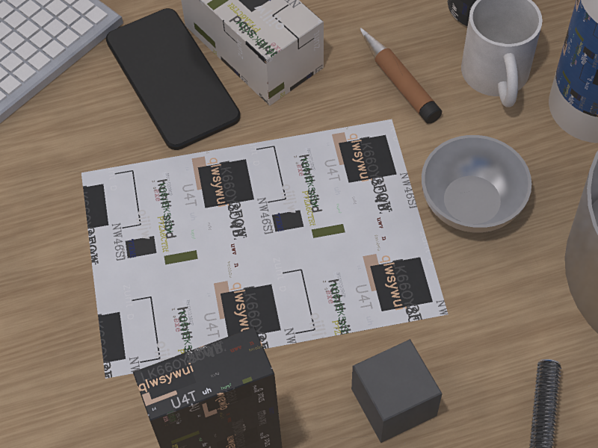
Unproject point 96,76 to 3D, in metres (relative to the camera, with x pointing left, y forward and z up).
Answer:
(0.199, 1.120, 0.145)

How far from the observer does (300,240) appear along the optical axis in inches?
40.23

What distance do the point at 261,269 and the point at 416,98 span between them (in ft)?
0.740

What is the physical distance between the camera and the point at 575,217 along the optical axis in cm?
96.5

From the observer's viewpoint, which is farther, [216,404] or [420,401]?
[420,401]

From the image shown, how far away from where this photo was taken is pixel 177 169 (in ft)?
3.486

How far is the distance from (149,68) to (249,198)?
17.6 cm

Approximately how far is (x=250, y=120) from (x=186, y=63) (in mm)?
91

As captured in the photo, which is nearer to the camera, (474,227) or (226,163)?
(474,227)

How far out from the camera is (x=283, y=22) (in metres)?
1.057

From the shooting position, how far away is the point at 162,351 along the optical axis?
971mm

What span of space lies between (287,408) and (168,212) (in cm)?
21.9

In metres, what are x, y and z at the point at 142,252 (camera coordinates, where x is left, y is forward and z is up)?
(0.140, 1.020, -0.025)

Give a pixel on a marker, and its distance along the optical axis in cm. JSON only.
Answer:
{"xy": [404, 80], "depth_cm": 108.7}

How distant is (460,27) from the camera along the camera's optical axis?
1.141 meters

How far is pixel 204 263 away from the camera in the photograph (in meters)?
1.013

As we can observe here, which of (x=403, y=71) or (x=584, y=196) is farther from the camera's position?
(x=403, y=71)

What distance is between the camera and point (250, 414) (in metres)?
0.819
